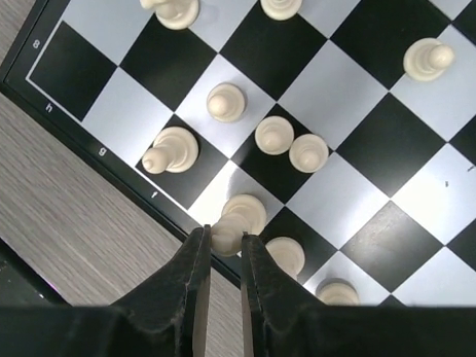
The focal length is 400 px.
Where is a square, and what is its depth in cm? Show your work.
Position in the image: (390, 146)
Endpoints: (364, 175), (417, 117)
Span in pixels = sqrt((417 - 364)^2 + (175 - 117)^2) = 79 px
Real span: about 3.0 cm
Distance = focal length * real span / span in pixels = 400 * 3.0 / 79 = 15.2 cm
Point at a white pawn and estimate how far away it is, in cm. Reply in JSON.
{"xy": [175, 151], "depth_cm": 16.1}
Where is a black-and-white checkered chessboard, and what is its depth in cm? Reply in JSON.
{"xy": [427, 209], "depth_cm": 16.7}
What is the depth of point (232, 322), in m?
0.21
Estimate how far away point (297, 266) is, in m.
0.18
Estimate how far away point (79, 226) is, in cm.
21.5
